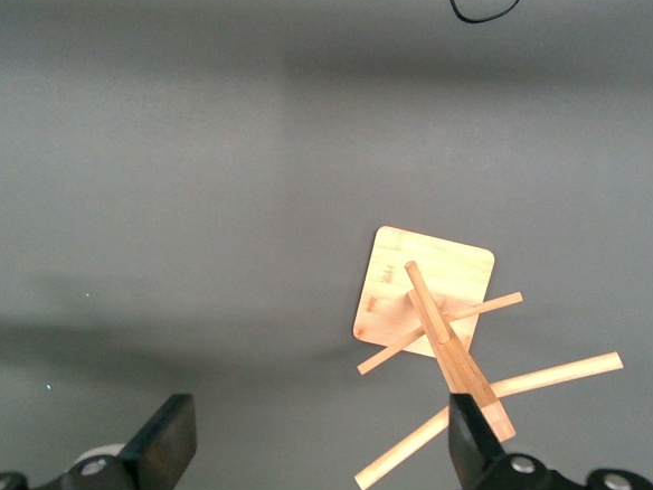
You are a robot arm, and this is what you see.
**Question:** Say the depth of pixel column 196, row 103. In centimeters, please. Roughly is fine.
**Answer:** approximately 59 cm

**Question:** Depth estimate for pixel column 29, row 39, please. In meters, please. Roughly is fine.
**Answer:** approximately 0.59 m

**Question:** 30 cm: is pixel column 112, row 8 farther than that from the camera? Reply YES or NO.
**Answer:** YES

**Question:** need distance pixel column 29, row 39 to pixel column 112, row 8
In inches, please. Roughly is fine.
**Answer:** approximately 5 in

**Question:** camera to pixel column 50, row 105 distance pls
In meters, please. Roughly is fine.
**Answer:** approximately 0.60 m

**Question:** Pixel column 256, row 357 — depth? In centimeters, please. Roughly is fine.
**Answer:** approximately 62 cm

